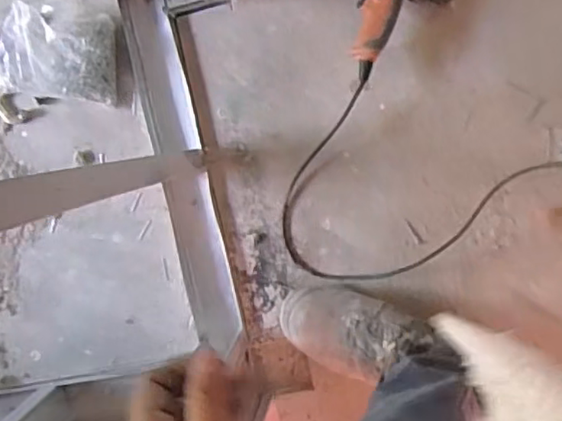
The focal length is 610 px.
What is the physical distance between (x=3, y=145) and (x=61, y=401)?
43.7cm

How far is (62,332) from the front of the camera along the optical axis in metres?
0.993

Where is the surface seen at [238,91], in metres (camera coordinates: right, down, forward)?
(-0.064, -0.178, 0.912)

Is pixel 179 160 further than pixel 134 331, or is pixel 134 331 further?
pixel 134 331

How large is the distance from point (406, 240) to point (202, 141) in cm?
33.9

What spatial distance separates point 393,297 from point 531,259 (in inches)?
8.05

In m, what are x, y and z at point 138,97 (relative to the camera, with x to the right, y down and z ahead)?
(-0.219, -0.174, 0.931)

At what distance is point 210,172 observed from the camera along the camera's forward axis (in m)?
0.926

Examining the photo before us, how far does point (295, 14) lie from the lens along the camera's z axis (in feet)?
2.905

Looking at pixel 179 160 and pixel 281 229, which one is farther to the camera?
pixel 281 229

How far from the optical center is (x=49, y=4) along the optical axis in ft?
3.044

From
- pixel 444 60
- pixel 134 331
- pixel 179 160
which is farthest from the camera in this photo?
pixel 134 331

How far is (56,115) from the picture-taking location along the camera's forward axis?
0.943m

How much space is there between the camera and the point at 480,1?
85.8cm

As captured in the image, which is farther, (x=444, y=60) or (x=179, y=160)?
(x=444, y=60)

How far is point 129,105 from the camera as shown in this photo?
925mm

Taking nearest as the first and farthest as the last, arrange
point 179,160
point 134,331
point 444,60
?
1. point 179,160
2. point 444,60
3. point 134,331

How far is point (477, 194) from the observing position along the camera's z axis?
898 millimetres

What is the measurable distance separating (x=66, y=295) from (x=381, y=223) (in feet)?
1.693

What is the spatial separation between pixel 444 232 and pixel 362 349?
0.212 m

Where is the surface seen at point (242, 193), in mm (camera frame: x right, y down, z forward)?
(-59, -26, 929)

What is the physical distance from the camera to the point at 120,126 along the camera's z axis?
3.045ft

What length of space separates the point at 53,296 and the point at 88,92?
0.336 m
